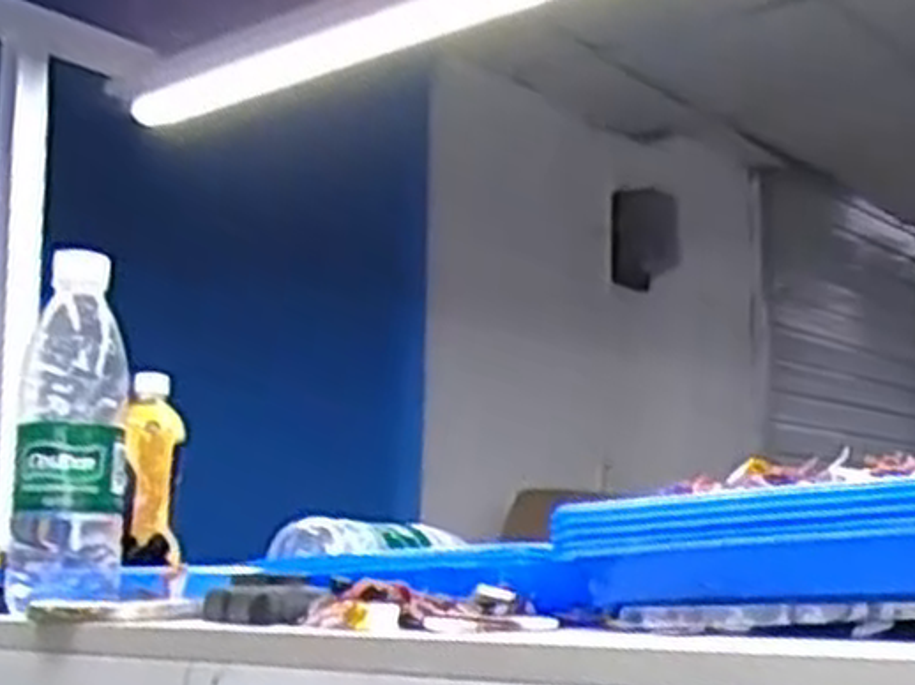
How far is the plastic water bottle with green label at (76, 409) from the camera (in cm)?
84.1
